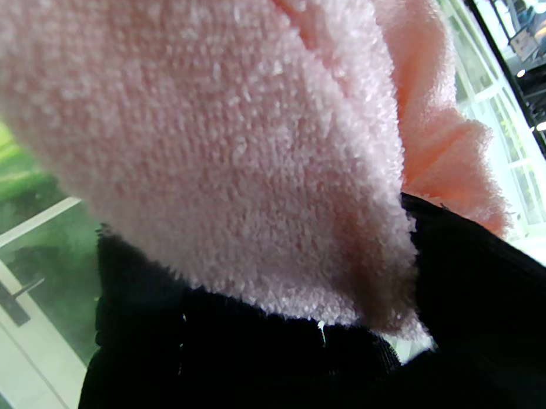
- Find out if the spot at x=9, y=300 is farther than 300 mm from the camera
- yes
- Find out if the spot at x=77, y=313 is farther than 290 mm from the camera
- yes
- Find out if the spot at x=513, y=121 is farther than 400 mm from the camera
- yes
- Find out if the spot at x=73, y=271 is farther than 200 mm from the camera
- yes
